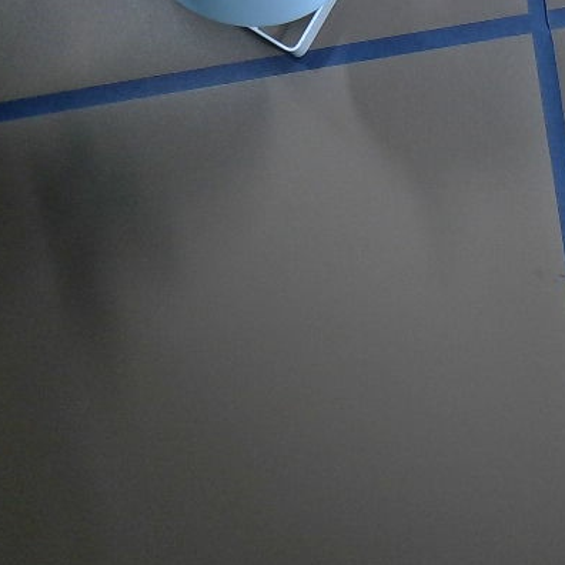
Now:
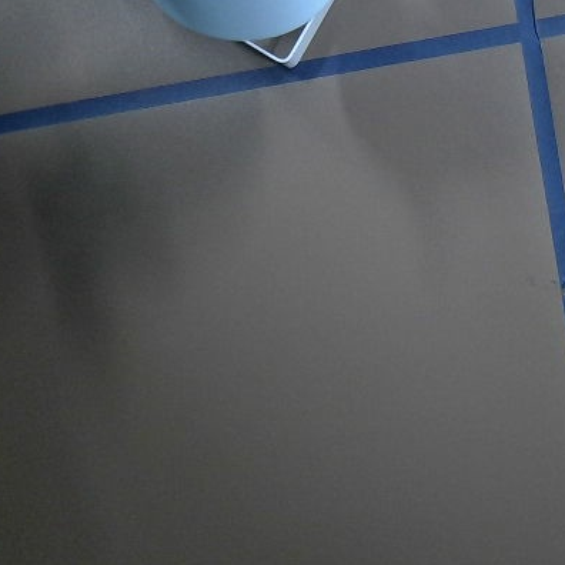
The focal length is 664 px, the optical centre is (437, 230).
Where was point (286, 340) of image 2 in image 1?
[291, 331]
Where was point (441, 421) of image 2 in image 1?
[447, 415]
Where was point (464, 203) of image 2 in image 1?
[472, 195]
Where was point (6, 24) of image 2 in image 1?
[11, 10]
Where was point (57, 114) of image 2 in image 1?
[62, 102]
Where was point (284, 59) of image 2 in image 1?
[292, 47]
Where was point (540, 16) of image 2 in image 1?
[551, 7]
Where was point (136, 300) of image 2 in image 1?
[140, 290]
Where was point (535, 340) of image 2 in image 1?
[543, 334]
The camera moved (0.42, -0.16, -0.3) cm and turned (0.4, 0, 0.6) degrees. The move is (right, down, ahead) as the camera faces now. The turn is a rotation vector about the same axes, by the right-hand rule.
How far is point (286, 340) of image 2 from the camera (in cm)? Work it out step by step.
Match in image 1: (291, 331)
Lens distortion: small
Without the rotation = (291, 331) rotated by (-0.4, 0, -0.6) degrees = (292, 337)
Disparity in x = 292 - 286 = 6 px, too small to triangulate
Depth by eye: about 34.6 cm
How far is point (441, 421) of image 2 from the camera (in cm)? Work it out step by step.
Match in image 1: (447, 415)
Lens distortion: small
Without the rotation = (447, 415) rotated by (-0.4, 0, -0.6) degrees = (449, 420)
Disparity in x = 449 - 441 = 8 px, too small to triangulate
Depth by eye: about 34.5 cm
